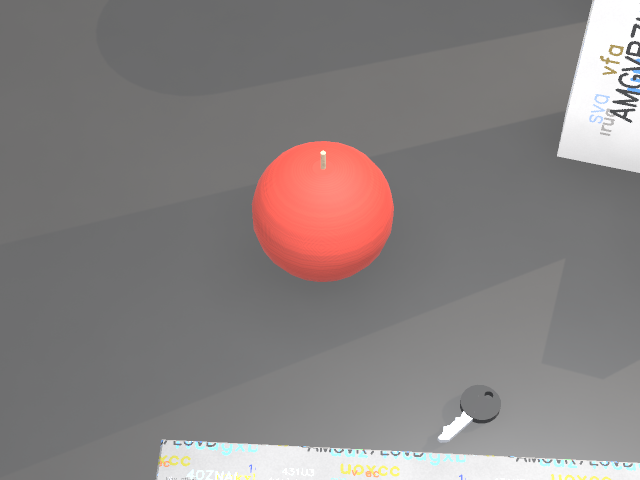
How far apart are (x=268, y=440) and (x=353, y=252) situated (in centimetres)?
9.4

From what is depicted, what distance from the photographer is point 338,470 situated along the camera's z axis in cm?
43.6

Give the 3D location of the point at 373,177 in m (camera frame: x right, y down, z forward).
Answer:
(0.025, -0.029, 0.544)

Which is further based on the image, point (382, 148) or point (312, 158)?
point (382, 148)

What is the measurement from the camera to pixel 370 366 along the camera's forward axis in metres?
0.544

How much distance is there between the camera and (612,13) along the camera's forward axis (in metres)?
0.546

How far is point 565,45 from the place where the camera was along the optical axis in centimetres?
68.3

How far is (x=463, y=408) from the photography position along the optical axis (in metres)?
0.527

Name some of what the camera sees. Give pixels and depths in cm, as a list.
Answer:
- key (473, 410): 52.6 cm

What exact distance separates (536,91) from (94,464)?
1.063 feet

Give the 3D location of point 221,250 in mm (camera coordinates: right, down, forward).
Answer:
(-50, 5, 587)

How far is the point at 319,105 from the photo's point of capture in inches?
25.65

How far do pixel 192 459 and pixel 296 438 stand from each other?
0.091 metres

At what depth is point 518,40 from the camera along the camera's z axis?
0.686 m

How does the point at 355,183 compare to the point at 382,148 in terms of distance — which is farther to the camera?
the point at 382,148

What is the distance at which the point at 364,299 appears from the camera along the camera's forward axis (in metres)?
0.568

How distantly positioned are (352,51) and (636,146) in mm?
175

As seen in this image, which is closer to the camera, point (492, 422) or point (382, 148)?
point (492, 422)
